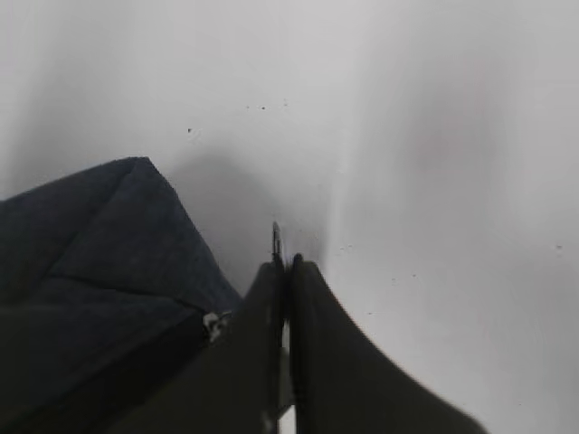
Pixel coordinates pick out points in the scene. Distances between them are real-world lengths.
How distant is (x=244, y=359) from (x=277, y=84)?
0.762 feet

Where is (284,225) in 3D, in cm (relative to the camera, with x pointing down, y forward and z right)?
(1.5, 26.2, -0.4)

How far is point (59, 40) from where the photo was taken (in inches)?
13.01

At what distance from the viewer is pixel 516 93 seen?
250mm

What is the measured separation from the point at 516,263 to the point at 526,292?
0.049 ft

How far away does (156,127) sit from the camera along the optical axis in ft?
0.970

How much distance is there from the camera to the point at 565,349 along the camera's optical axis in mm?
218

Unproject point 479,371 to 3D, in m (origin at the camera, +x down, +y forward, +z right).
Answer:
(0.085, 0.224, 0.094)

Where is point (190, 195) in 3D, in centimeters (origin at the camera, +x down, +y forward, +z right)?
(-0.3, 28.0, -6.4)

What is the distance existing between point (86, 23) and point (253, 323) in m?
0.321

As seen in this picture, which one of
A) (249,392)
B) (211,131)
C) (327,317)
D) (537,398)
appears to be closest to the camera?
(249,392)

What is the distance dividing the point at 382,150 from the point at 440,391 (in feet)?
0.434

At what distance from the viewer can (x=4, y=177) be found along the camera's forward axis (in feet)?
1.026

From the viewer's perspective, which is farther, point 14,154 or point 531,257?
point 14,154

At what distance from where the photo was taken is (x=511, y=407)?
0.218 meters

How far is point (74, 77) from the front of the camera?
1.049 ft

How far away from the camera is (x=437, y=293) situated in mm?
236

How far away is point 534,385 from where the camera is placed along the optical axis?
217 mm

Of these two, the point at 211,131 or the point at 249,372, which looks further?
the point at 211,131

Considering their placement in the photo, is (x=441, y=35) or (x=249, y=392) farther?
(x=441, y=35)

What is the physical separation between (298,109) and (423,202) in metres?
0.095

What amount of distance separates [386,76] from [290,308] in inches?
7.89

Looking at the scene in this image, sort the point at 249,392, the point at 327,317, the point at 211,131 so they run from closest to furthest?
the point at 249,392 < the point at 327,317 < the point at 211,131
